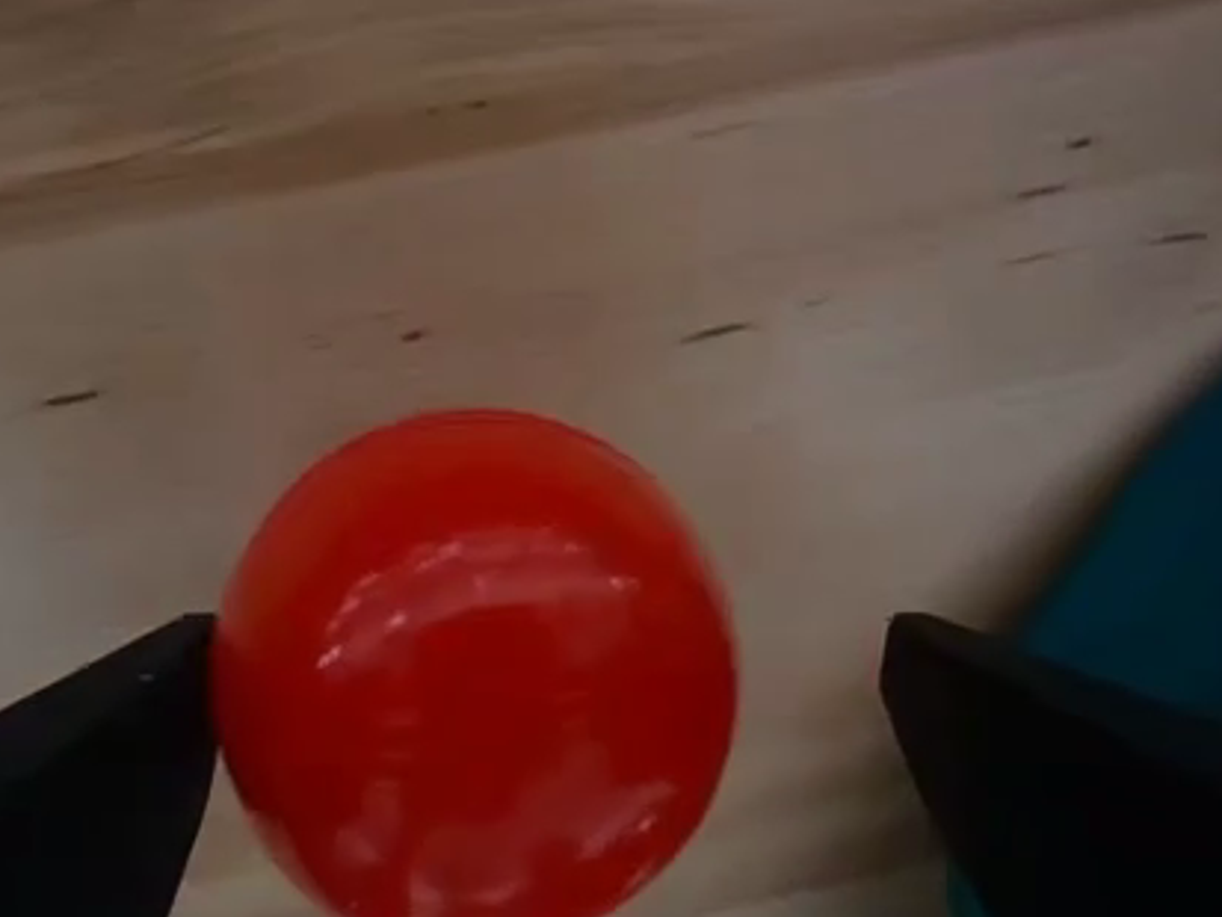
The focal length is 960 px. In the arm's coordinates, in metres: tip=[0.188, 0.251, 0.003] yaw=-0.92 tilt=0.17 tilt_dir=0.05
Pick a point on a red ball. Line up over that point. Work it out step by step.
Red ball: pixel (477, 672)
Where the gripper would land: (563, 667)
Offset right in the image ≈ -0.011 m
Offset up in the image ≈ 0.008 m
Image right, in the arm's axes = (cos(yaw), sin(yaw)) = (cos(-0.92), sin(-0.92)) = (0.606, -0.796)
Image up, in the arm's axes = (-sin(yaw), cos(yaw)) = (0.796, 0.606)
Move = offset right * image right + offset up * image up = -0.011 * (0.606, -0.796) + 0.008 * (0.796, 0.606) = (0.000, 0.014) m
Target = tip + move = (0.188, 0.251) + (0.000, 0.014) = (0.188, 0.265) m
Distance to move = sqrt(0.000^2 + 0.014^2) = 0.014 m
Already lined up (within 0.02 m)? 0.014 < 0.02, so yes
